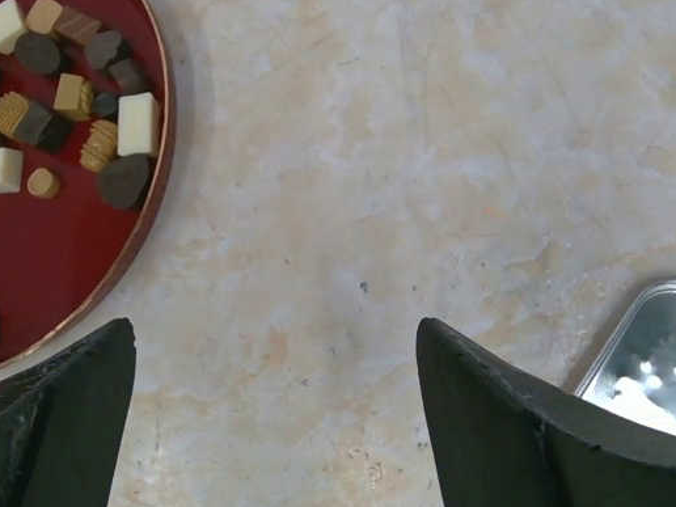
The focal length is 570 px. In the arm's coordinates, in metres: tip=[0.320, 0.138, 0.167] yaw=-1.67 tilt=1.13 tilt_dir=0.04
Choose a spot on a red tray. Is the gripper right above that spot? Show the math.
Red tray: at (37, 262)
Where the gripper would land: (365, 361)
Offset right in the picture ≈ -0.199 m
Offset up in the picture ≈ 0.062 m
Picture right, in the arm's axes = (cos(yaw), sin(yaw)) = (cos(-1.67), sin(-1.67)) = (-0.099, -0.995)
Picture up, in the arm's axes = (-sin(yaw), cos(yaw)) = (0.995, -0.099)
Move = offset right · picture right + offset up · picture up = -0.199 · (-0.099, -0.995) + 0.062 · (0.995, -0.099) = (0.081, 0.192) m
Goal = tip + move = (0.320, 0.138) + (0.081, 0.192) = (0.401, 0.330) m
Length of the move = √(0.081² + 0.192²) = 0.208 m
Lined up (within 0.02 m)? 0.208 ≥ 0.02, so no
